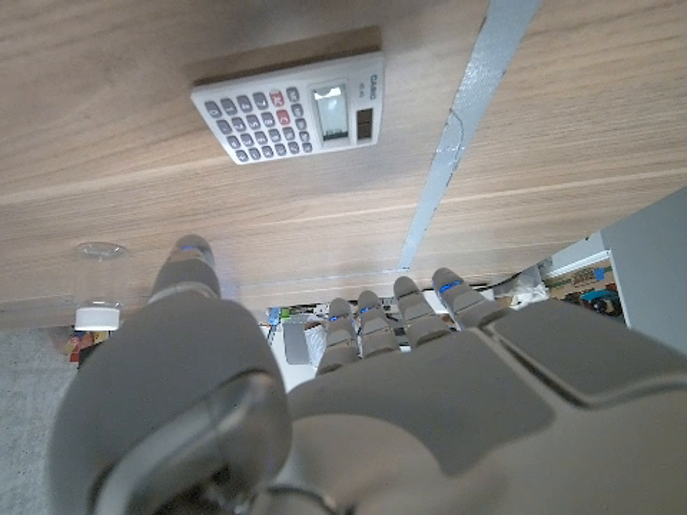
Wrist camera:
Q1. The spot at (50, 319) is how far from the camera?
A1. 71.4 cm

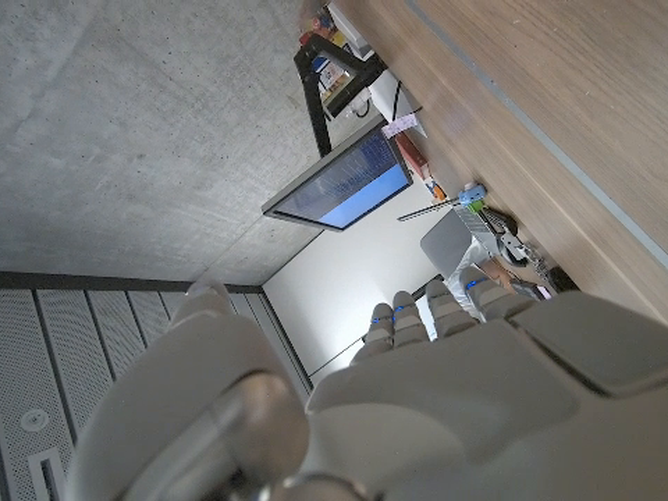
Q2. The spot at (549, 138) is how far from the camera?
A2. 33.2 cm

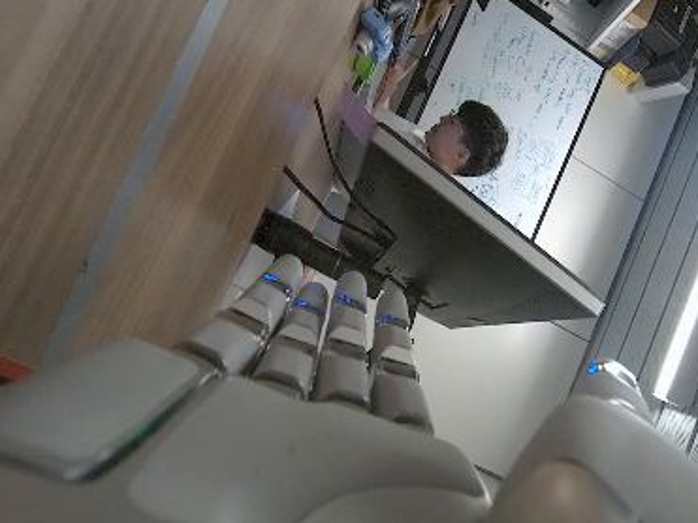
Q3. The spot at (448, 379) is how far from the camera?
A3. 226.5 cm

